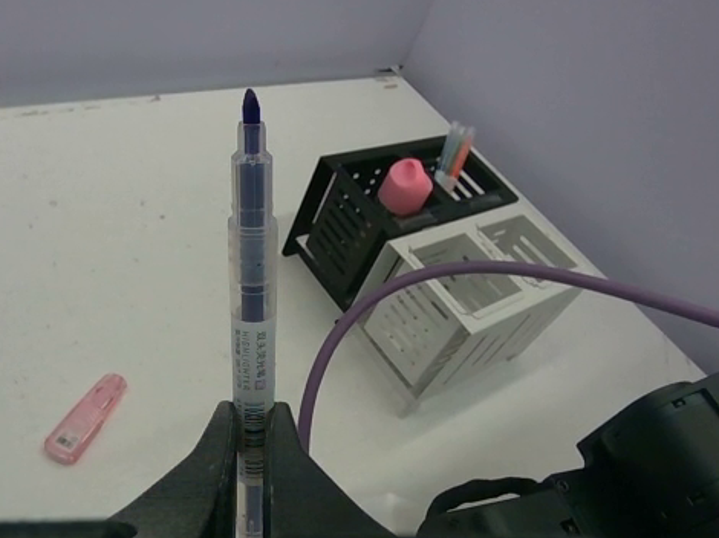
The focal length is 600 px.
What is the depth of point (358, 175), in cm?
57.3
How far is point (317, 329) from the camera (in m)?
0.596
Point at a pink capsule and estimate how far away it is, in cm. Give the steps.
Location: (83, 419)
Edge pixels: (53, 461), (117, 375)
Apparent span = sqrt((117 - 53)^2 + (461 - 375)^2) = 107 px
True span: about 8.7 cm
Depth = focal length * true span / apparent span = 600 * 8.7 / 107 = 48.8 cm
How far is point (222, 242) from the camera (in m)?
0.631
